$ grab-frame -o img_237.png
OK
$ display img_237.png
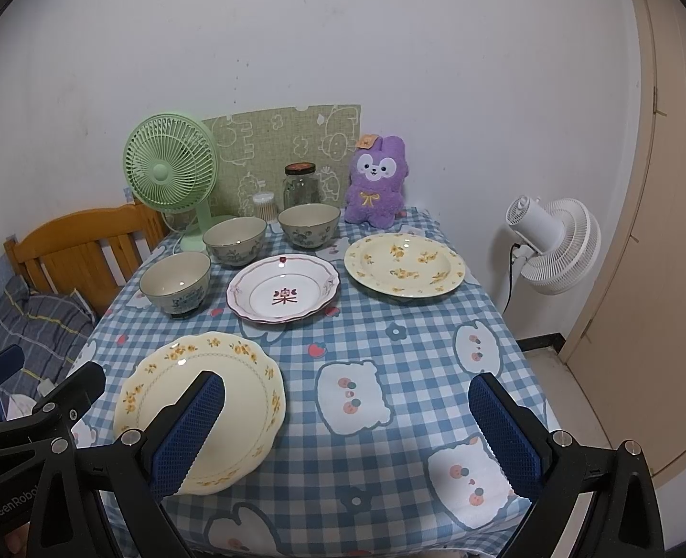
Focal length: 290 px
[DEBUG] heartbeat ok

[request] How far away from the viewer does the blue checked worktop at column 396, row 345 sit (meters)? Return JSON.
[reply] {"result_m": 0.378}
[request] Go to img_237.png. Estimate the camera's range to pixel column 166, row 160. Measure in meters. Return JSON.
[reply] {"result_m": 0.444}
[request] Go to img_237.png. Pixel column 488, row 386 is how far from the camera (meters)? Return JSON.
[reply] {"result_m": 0.092}
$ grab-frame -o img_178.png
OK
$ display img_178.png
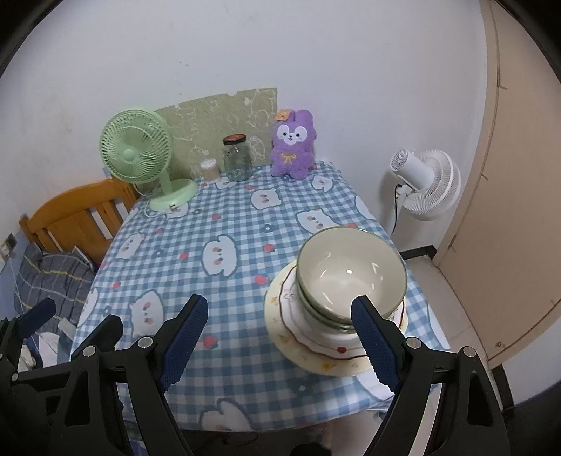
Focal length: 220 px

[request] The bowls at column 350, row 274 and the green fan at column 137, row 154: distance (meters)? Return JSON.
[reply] {"result_m": 0.525}
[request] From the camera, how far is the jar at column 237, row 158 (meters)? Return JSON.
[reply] {"result_m": 0.606}
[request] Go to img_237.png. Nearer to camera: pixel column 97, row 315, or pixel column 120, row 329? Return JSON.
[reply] {"result": "pixel column 120, row 329"}
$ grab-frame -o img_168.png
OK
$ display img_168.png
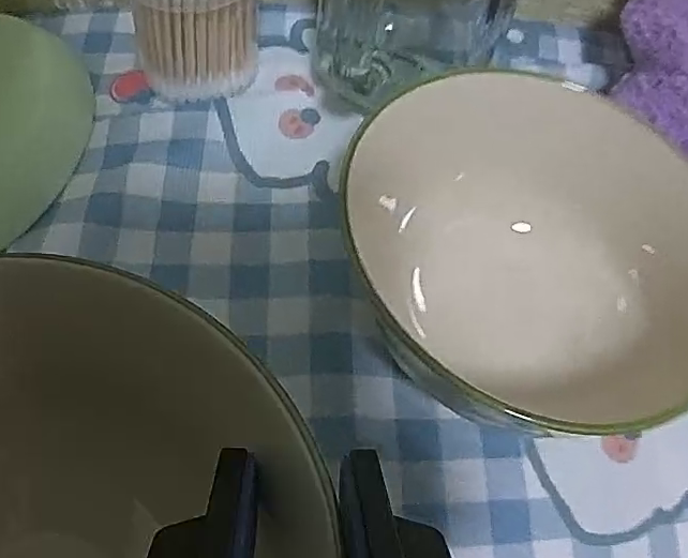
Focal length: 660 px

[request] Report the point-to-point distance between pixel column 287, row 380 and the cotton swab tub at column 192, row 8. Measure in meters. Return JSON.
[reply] {"result_m": 0.147}
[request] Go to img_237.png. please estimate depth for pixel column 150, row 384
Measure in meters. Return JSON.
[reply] {"result_m": 0.298}
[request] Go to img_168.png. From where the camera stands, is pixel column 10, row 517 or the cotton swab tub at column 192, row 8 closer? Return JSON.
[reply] {"result": "pixel column 10, row 517"}
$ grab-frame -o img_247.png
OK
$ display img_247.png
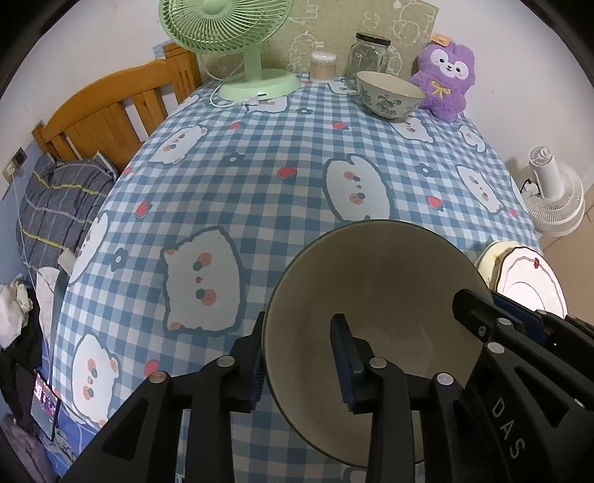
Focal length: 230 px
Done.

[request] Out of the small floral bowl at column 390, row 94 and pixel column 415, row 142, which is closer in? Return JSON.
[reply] {"result": "small floral bowl at column 390, row 94"}
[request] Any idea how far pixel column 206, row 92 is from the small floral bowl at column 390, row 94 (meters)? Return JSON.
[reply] {"result_m": 0.381}
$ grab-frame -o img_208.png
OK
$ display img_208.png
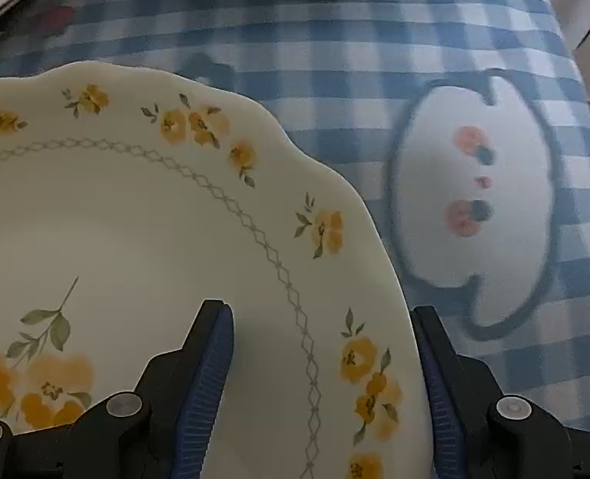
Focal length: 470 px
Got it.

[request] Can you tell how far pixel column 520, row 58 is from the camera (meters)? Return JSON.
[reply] {"result_m": 0.190}
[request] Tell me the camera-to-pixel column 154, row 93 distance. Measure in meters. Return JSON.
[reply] {"result_m": 0.143}
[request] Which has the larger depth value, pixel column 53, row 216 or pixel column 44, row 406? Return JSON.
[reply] {"result": "pixel column 53, row 216"}
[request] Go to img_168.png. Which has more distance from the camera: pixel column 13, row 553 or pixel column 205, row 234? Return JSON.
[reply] {"result": "pixel column 205, row 234"}
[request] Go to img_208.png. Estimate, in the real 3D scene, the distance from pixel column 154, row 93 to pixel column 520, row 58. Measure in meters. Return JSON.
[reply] {"result_m": 0.161}
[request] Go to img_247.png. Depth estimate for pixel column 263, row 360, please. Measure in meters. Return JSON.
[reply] {"result_m": 0.077}
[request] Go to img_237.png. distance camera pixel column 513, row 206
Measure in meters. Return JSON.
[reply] {"result_m": 0.679}
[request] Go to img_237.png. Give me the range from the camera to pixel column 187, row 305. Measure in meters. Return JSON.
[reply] {"result_m": 0.402}
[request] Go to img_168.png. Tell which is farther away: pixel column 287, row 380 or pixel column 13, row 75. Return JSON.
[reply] {"result": "pixel column 13, row 75"}
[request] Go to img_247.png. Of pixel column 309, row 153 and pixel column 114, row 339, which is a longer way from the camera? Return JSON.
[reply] {"result": "pixel column 309, row 153"}
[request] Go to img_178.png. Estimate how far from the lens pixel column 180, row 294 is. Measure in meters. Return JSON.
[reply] {"result_m": 0.361}
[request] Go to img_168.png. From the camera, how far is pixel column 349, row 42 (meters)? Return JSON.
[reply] {"result_m": 0.250}
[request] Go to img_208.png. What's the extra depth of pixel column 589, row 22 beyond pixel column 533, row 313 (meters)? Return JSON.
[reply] {"result_m": 0.335}
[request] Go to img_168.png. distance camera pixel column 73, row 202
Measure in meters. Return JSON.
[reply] {"result_m": 0.246}
